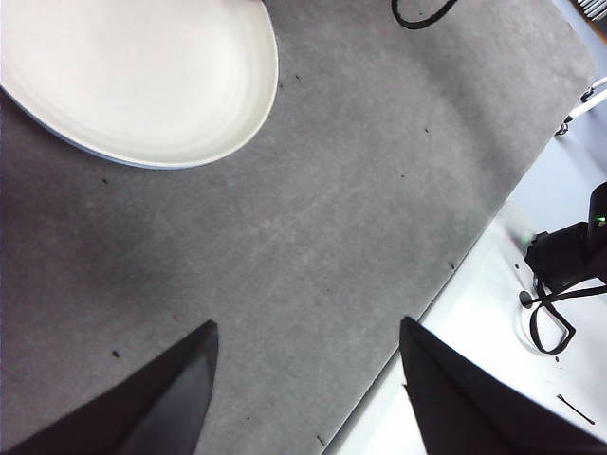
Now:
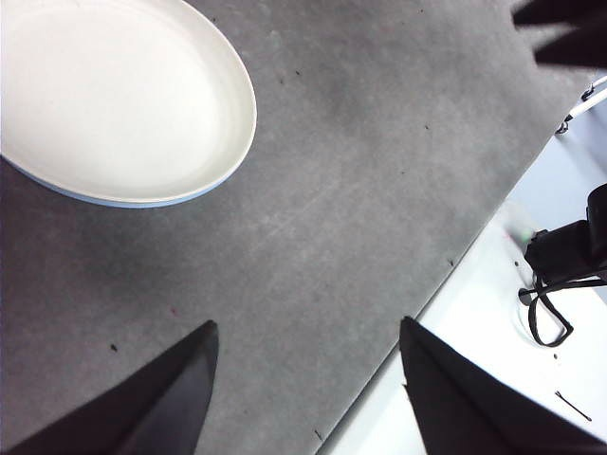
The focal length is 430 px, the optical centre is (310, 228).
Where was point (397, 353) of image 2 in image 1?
[398, 356]
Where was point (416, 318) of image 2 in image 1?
[417, 321]
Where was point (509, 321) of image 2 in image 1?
[510, 327]
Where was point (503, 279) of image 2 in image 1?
[503, 282]
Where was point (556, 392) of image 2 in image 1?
[558, 395]
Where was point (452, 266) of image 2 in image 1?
[453, 269]
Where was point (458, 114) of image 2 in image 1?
[458, 116]
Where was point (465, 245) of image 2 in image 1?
[465, 248]
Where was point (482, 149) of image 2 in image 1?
[482, 151]
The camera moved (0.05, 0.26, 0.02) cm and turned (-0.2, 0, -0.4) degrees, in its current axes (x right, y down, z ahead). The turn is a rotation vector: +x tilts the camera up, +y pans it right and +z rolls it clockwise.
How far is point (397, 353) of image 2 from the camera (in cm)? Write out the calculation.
Same point in image 1: (398, 356)
Lens distortion: small
Without the rotation = (398, 356) rotated by (0.2, 0, 0.4) degrees = (397, 355)
Shift in y = 355 - 353 = 2 px, too small to triangulate
Depth by eye: about 37.6 cm
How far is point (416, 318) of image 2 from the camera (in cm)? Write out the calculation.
Same point in image 1: (417, 321)
Lens distortion: small
Without the rotation = (417, 321) rotated by (0.2, 0, 0.4) degrees = (416, 320)
Shift in y = 320 - 318 = 2 px, too small to triangulate
Depth by eye: about 40.0 cm
